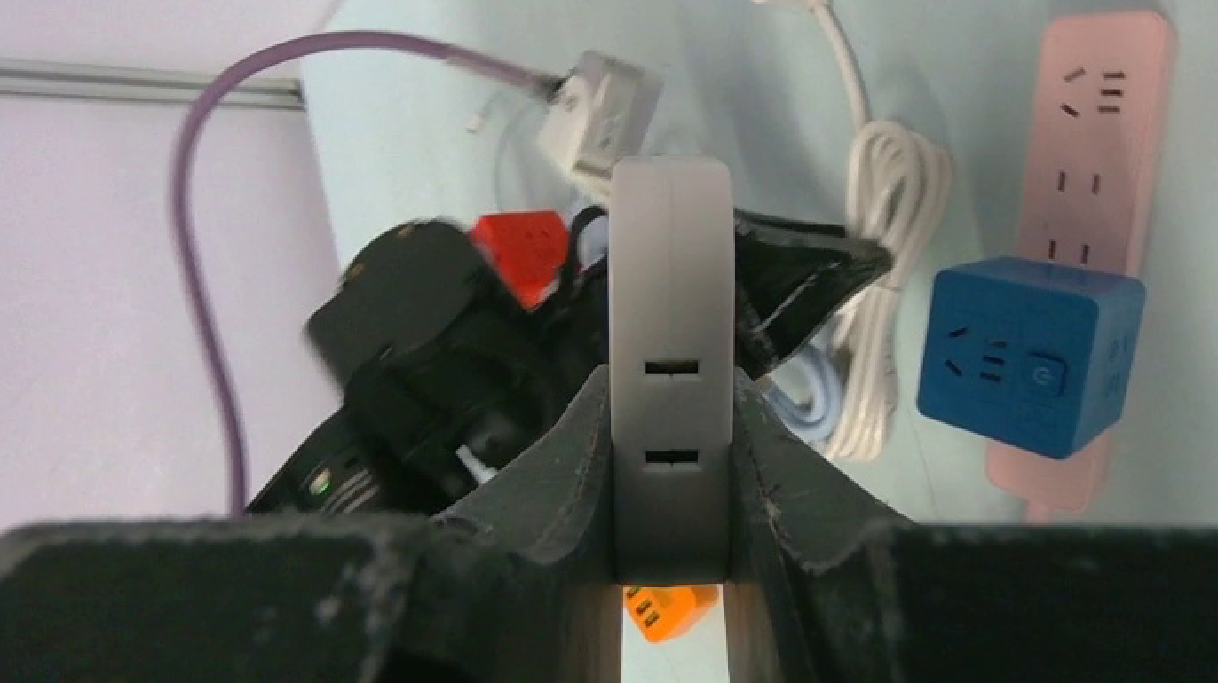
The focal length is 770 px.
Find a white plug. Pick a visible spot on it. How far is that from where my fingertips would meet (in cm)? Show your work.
Where the fingertips would meet: pixel (674, 380), depth: about 14.9 cm
White plug: pixel (606, 98), depth: about 27.7 cm
Ahead = object depth - fingertip depth = 27.7 - 14.9 = 12.8 cm
Right of the fingertips: about -2.5 cm
Down from the fingertips: about -8.8 cm
Distance = sqrt(ahead^2 + right^2 + down^2) = sqrt(12.8^2 + (-2.5)^2 + (-8.8)^2) = 15.7 cm
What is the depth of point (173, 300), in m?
0.830
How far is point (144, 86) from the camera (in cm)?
84.0
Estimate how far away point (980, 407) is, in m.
0.280
